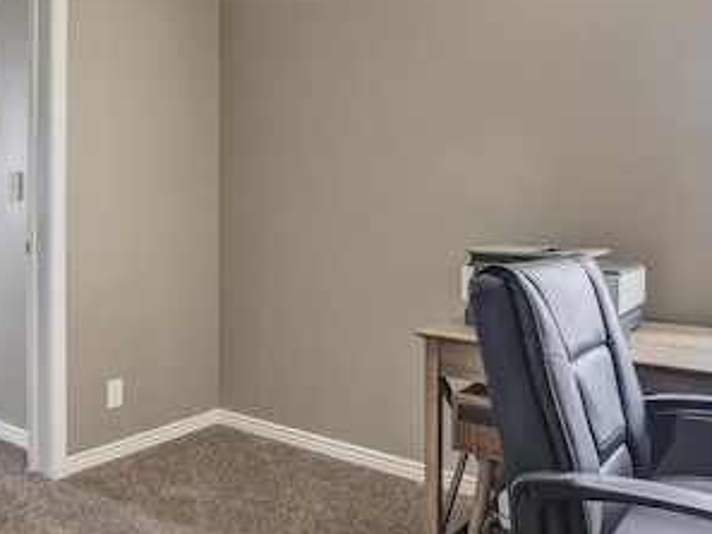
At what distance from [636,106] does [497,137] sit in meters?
0.51

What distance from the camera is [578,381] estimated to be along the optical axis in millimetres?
1269

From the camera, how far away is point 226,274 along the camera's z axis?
347cm

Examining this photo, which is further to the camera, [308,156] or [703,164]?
[308,156]

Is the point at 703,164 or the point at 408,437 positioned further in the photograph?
the point at 408,437

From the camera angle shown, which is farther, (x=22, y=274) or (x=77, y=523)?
(x=22, y=274)

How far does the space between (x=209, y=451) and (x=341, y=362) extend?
73 cm

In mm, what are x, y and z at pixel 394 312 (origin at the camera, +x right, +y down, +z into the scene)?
(158, 184, 2911)

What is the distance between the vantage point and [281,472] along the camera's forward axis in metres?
2.93

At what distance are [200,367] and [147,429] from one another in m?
0.39

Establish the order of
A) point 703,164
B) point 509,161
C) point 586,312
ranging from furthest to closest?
1. point 509,161
2. point 703,164
3. point 586,312

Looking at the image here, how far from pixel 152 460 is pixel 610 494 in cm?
240

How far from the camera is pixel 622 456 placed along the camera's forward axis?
142 centimetres

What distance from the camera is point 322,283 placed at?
10.2 ft

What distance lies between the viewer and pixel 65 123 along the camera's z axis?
278 cm

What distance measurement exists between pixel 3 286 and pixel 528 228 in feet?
7.95

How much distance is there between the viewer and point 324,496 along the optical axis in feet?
8.87

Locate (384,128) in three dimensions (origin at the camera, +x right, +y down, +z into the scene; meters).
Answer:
(0.12, -0.59, 2.87)

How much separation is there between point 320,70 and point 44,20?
1146 mm

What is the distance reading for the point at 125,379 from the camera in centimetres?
311

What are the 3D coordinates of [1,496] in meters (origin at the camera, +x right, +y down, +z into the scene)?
(-1.36, 0.87, 2.69)

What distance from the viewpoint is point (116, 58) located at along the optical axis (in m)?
2.94

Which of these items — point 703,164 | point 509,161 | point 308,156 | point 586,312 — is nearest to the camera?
point 586,312
